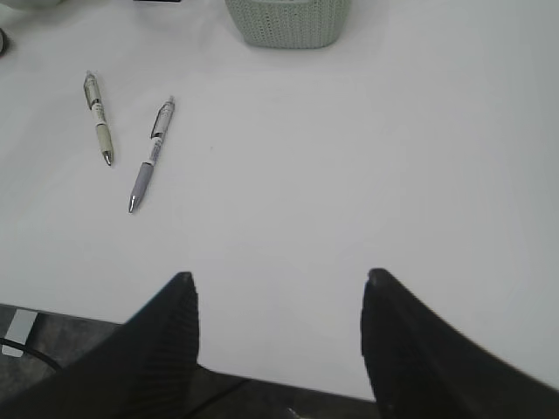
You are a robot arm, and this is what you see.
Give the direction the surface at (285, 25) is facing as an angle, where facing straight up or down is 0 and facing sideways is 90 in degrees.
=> Roughly 82 deg.
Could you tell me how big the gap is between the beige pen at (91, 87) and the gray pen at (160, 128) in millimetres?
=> Roughly 38 millimeters.
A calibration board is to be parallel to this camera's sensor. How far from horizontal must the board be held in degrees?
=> Roughly 27 deg.
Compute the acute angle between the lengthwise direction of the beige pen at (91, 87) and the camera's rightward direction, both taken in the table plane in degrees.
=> Roughly 67 deg.
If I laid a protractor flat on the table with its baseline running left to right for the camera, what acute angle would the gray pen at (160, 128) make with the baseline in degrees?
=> Roughly 81 deg.
